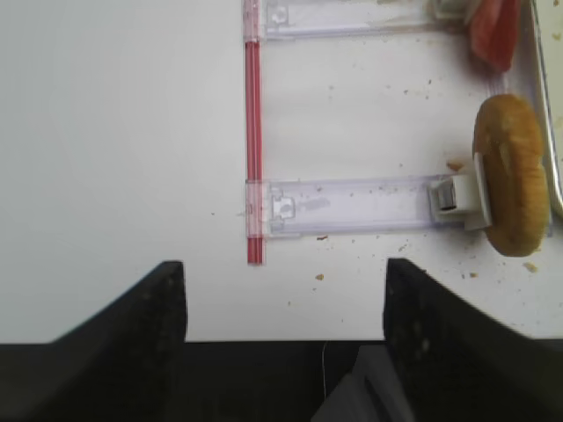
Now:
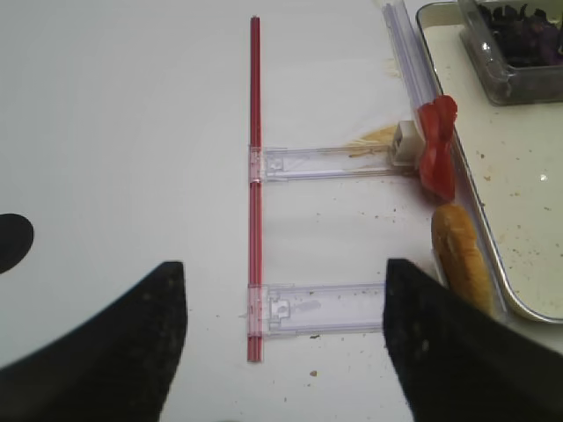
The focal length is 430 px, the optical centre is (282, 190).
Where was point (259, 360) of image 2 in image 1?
[260, 263]
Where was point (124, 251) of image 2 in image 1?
[97, 134]
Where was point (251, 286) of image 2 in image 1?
[249, 181]
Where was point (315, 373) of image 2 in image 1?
[321, 276]
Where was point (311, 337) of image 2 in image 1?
[318, 238]
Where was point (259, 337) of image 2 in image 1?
[259, 238]
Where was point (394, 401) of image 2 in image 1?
hidden
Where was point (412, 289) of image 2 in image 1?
on the gripper
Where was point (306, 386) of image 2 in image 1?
[311, 290]
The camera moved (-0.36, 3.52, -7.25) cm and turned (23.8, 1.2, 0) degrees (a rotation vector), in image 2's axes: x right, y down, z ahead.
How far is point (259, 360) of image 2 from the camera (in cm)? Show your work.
Match in image 1: (260, 263)
Lens distortion: small
With the camera's turn undone = (260, 263) rotated by (-23.8, -1.2, 0) degrees = (246, 474)
Shift in y = 474 - 360 = 114 px
Pixels from centre = 474 - 190 = 284 px
Depth = (focal length * move down - pixels from centre * move ahead) / shift = (430 * 3.52 - 284 * (-7.25)) / 114 = (1513.6 - (-2059)) / 114 = 3572.6 / 114 = 31.3 cm
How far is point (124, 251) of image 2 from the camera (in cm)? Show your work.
Match in image 1: (97, 134)
Lens distortion: small
With the camera's turn undone = (97, 134) rotated by (-23.8, -1.2, 0) degrees = (80, 317)
Shift in y = 317 - 251 = 66 px
Pixels from centre = 317 - 190 = 127 px
Depth = (focal length * move down - pixels from centre * move ahead) / shift = (430 * 3.52 - 127 * (-7.25)) / 66 = (1513.6 - (-920.75)) / 66 = 2434.35 / 66 = 36.9 cm
